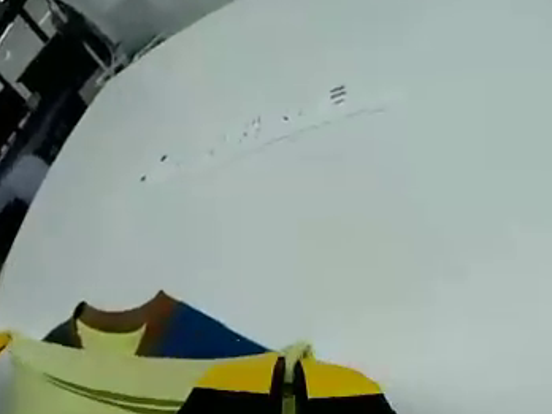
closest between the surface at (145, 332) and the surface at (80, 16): surface at (145, 332)
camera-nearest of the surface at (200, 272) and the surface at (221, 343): surface at (221, 343)
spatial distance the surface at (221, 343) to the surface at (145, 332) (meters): 0.071
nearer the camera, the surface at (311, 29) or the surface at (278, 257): surface at (278, 257)
